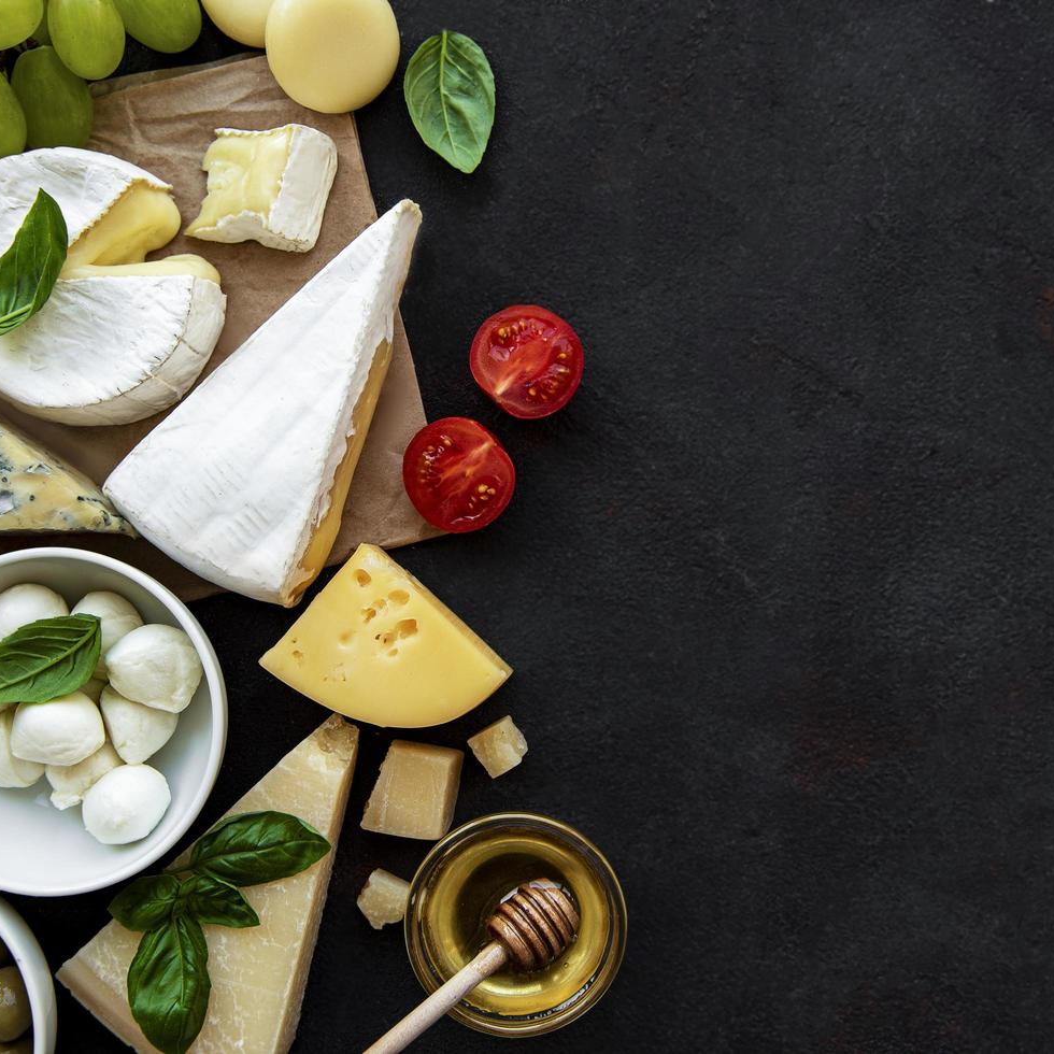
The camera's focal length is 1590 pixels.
Prompt: please estimate depth for the halved cherry tomato seen at [458, 474]
Answer in centimeters.
Response: 55.1 centimetres

Prompt: How far are the soft cheese slice seen at [273, 429] and the green basil sprig seen at [33, 663] from each other? Answer in centimeters.
Response: 11.1 centimetres

Prompt: Where along the depth axis is the hard cheese chunk seen at [386, 650], counting from the camera? Answer in centimeters.
Response: 54.8 centimetres

Prompt: Find the distance between the green basil sprig seen at [33, 663] and the camera. Answer in centimeters.
Response: 51.4 centimetres

Prompt: How far does the camera sit from the soft cheese slice seen at [273, 429]? Answer in centimeters.
Response: 53.9 centimetres

